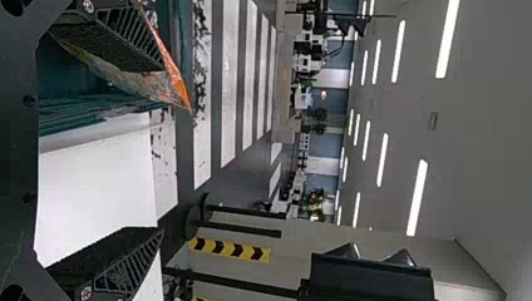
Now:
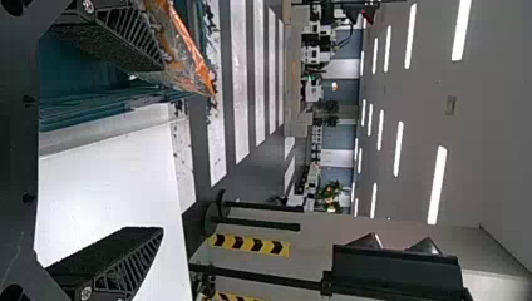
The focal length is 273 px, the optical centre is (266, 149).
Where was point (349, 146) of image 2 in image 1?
[335, 154]
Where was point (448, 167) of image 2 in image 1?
[428, 181]
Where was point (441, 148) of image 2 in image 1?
[422, 162]
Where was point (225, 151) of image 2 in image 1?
[210, 154]
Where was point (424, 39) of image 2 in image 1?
[411, 55]
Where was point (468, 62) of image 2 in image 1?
[451, 80]
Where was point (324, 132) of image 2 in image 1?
[311, 139]
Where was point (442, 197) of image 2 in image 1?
[421, 209]
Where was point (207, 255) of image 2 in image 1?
[186, 259]
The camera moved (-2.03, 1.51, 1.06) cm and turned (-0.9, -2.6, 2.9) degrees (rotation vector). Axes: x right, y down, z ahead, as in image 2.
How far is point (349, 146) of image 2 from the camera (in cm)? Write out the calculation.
In image 1: (335, 154)
Lens distortion: small
Without the rotation = (335, 154) rotated by (0.9, 2.6, -2.9) degrees = (348, 146)
Parallax in x = 348 - 349 = -1 px, too small to triangulate
Depth: about 1477.4 cm
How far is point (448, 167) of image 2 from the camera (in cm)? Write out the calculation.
In image 1: (428, 181)
Lens distortion: small
Without the rotation = (428, 181) rotated by (0.9, 2.6, -2.9) degrees = (446, 169)
Parallax in x = 446 - 448 = -2 px, too small to triangulate
Depth: about 359.8 cm
